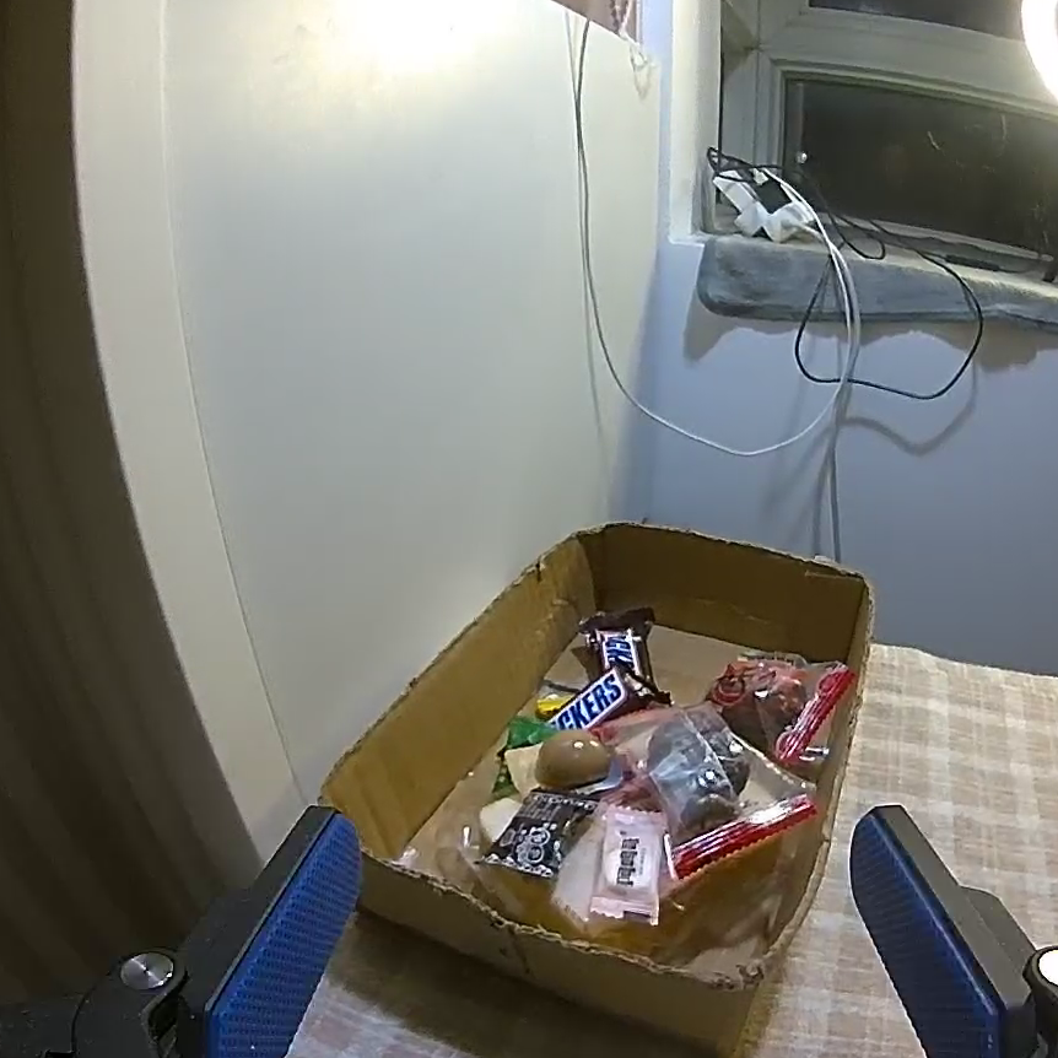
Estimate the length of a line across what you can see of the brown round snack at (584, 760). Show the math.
Actual size ≈ 2.9 cm
Edge pixels: (536, 760), (611, 760)
Size in the image = 611 − 536 = 75 px
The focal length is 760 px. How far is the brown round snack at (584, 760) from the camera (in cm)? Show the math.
Distance = focal length × actual size ÷ size in the image = 760 × 2.9 ÷ 75 = 29.4 cm
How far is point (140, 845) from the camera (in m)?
0.331
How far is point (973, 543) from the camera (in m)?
0.774
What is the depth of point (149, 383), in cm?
18.6
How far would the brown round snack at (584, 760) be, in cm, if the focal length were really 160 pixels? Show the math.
Distance = focal length × actual size ÷ size in the image = 160 × 2.9 ÷ 75 = 6.2 cm
